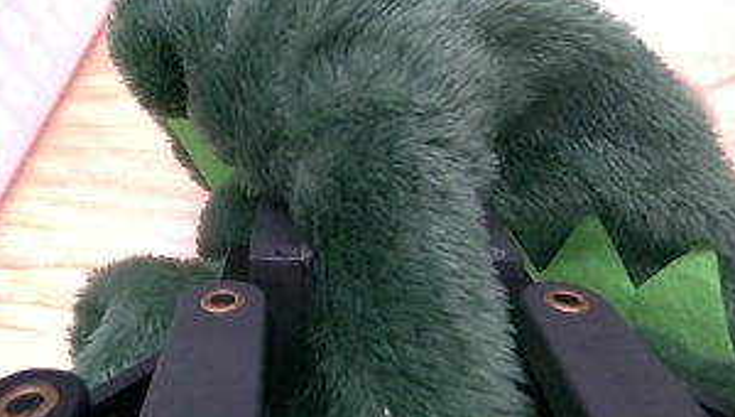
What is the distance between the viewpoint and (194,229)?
175mm

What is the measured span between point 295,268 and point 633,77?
60 mm

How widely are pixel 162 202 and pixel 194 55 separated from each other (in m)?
0.108

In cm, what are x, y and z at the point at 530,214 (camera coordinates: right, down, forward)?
(2.8, 0.1, 9.6)

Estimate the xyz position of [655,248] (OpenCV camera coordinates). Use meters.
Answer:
(0.046, 0.006, 0.090)

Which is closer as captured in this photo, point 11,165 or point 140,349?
point 140,349

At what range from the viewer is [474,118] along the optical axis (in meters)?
0.079

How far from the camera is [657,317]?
0.087 metres

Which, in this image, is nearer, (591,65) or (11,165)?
(591,65)

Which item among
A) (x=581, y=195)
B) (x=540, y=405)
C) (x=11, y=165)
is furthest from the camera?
(x=11, y=165)

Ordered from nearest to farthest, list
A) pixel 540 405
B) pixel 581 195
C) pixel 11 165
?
pixel 540 405, pixel 581 195, pixel 11 165

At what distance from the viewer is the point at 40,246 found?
174 mm

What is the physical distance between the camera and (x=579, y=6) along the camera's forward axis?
0.272 ft

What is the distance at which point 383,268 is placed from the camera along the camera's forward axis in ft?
0.234

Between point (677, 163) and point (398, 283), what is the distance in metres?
0.051

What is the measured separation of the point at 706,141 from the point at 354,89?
58 mm

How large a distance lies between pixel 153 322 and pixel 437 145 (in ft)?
0.180

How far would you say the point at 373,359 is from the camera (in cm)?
6.9

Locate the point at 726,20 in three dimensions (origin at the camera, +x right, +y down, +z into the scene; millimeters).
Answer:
(133, -70, 208)

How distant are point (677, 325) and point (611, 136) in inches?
1.21

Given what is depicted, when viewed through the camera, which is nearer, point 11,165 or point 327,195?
point 327,195

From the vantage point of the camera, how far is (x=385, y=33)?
0.253 ft

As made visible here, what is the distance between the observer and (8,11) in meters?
0.171
